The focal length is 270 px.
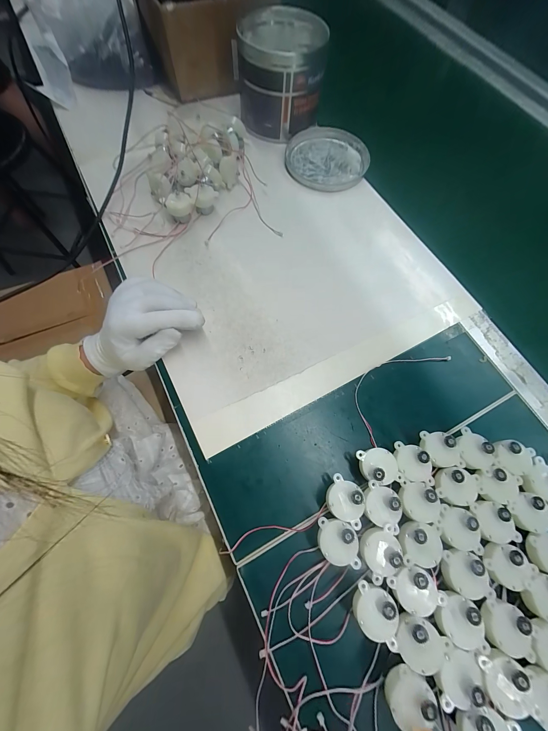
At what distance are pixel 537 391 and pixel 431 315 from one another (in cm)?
14.1

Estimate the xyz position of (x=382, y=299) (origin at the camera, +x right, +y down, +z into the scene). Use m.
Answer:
(0.138, -0.084, 0.336)

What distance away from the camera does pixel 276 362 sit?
299 millimetres

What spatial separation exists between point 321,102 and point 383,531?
588 millimetres

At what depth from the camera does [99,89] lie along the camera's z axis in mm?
437

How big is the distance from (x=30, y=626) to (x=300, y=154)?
0.578 m

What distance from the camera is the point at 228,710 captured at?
33.40 inches

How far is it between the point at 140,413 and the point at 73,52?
569 millimetres

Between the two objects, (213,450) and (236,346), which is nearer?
(213,450)

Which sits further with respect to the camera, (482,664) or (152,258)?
(152,258)

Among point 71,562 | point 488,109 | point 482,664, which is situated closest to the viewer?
point 71,562

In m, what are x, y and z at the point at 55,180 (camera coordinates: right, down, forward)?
(-0.863, -0.729, 1.045)

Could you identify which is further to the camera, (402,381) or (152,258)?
(152,258)

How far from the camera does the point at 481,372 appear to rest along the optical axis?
31.1 cm

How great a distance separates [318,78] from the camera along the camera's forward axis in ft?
1.264

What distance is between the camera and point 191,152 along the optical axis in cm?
34.3

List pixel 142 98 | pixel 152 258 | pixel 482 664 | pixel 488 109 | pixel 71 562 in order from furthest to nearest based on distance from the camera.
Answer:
pixel 488 109
pixel 142 98
pixel 152 258
pixel 482 664
pixel 71 562

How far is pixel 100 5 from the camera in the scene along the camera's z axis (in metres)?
0.406

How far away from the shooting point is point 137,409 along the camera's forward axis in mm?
392

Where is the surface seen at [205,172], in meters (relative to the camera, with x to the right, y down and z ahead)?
(-0.091, -0.257, 0.354)

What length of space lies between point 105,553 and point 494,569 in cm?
30.3

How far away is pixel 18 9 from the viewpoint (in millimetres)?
500

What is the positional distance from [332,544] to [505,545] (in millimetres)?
148
